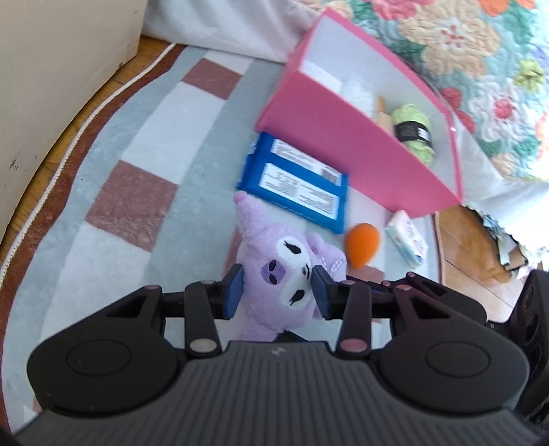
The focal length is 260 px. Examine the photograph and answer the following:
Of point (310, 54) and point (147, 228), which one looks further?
point (310, 54)

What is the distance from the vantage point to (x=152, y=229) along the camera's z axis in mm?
196

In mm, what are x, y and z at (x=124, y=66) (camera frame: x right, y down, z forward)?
(-192, -184, 243)

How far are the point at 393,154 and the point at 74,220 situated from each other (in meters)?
0.317

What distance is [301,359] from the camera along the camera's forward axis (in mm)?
56

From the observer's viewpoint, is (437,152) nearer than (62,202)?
No

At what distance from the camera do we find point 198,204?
8.86 inches

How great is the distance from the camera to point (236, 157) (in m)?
0.266

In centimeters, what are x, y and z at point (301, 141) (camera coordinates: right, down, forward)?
(2.8, -8.0, 28.4)

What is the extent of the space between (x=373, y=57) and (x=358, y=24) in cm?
6.3

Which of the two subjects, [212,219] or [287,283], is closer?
[287,283]

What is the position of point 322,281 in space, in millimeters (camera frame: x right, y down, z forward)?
(22, 33, 119)

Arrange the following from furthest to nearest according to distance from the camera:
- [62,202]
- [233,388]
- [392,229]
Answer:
1. [392,229]
2. [62,202]
3. [233,388]

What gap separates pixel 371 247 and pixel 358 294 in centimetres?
19.3

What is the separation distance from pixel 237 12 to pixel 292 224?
0.301 m

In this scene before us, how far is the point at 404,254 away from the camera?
336 millimetres

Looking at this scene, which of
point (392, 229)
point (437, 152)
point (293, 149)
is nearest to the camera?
point (293, 149)

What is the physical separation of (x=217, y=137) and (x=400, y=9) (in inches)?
13.54

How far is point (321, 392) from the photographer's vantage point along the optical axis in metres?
0.045

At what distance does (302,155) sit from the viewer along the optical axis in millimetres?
282

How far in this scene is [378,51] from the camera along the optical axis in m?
0.321

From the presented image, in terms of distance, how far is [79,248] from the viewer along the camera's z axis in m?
0.158

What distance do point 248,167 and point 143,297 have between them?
0.615 ft
